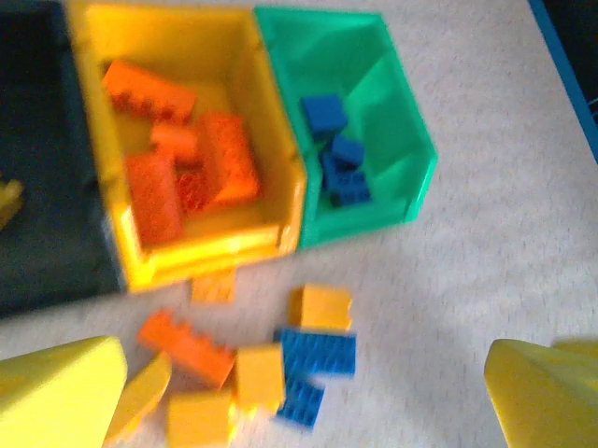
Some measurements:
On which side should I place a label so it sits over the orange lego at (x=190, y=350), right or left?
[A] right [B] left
B
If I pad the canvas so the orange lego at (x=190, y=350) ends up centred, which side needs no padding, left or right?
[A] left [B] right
B
